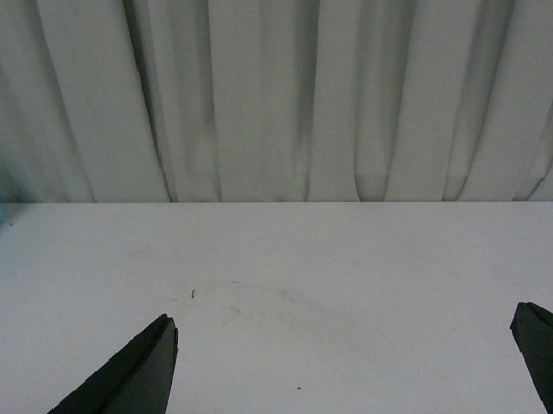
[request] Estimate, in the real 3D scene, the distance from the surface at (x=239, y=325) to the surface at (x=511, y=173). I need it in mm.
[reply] 464
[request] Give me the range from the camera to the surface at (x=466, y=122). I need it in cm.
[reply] 59.8
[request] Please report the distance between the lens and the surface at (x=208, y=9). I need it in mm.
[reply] 534
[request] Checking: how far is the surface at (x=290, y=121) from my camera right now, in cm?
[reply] 59.8
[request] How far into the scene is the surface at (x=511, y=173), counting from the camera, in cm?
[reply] 61.7
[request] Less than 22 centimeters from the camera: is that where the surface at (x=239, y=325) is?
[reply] No.
